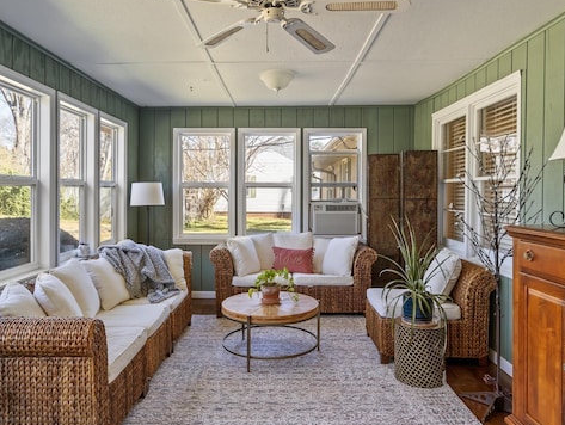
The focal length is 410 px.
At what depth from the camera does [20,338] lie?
1850mm

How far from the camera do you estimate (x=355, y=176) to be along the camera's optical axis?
17.9ft

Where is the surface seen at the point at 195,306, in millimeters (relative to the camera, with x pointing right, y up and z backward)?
(-1050, -1122, -4955)

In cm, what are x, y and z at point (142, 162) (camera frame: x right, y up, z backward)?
(-185, 65, -539)

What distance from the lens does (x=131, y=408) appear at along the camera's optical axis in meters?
2.55

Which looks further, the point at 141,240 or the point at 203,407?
the point at 141,240

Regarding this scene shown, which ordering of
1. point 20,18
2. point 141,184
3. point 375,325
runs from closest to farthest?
point 20,18 → point 375,325 → point 141,184

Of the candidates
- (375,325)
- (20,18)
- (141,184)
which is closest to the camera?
(20,18)

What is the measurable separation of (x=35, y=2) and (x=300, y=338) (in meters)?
3.22

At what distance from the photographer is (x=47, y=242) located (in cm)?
330

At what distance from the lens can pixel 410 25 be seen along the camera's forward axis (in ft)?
8.95

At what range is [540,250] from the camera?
201 centimetres

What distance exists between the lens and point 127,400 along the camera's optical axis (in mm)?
2411

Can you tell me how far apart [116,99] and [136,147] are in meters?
0.81

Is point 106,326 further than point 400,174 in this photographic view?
No

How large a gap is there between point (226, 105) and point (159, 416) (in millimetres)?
3778

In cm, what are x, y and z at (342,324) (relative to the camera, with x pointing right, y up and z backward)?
(60, -113, -426)

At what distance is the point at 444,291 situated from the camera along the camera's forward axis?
339 cm

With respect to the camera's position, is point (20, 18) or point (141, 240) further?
point (141, 240)

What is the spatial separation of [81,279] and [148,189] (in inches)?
75.7

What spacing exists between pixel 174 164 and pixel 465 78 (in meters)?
3.50

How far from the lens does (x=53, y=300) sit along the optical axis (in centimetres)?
247

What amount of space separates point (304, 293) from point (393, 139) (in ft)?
7.72
